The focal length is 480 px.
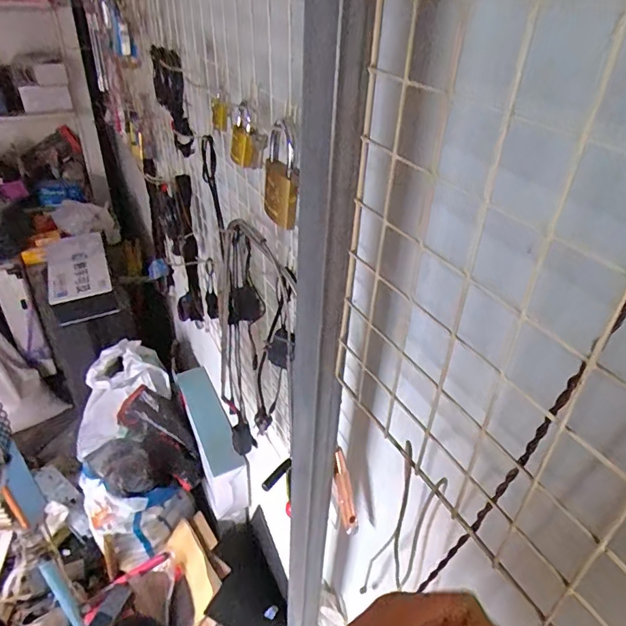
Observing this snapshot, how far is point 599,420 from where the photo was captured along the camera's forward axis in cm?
32.7

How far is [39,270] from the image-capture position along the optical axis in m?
1.672

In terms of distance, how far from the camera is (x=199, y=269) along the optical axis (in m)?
0.981

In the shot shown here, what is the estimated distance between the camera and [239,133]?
1.824 ft

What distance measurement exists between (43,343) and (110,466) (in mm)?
701

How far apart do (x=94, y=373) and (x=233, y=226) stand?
3.235ft

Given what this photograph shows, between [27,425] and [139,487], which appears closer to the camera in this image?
[139,487]

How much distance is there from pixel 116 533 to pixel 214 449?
305mm

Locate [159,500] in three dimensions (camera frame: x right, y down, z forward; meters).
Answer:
(-0.394, 0.481, 1.244)

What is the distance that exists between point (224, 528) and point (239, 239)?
949mm

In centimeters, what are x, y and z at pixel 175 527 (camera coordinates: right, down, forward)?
(-36.2, 56.4, 127.3)

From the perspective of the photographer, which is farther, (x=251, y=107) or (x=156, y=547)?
(x=156, y=547)

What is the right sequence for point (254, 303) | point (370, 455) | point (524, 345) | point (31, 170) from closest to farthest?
point (524, 345) < point (370, 455) < point (254, 303) < point (31, 170)

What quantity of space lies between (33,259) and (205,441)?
910mm

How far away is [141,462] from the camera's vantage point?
1270 mm

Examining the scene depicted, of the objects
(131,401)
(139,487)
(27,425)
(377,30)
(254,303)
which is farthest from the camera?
(27,425)

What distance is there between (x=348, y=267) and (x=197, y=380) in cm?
108.9

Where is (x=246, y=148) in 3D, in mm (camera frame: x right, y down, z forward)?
(-77, -190, 561)

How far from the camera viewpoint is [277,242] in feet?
1.968

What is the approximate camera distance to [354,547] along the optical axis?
663 mm

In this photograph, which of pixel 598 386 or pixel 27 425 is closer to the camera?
pixel 598 386

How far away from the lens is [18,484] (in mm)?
1085

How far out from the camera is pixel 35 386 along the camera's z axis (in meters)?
1.714
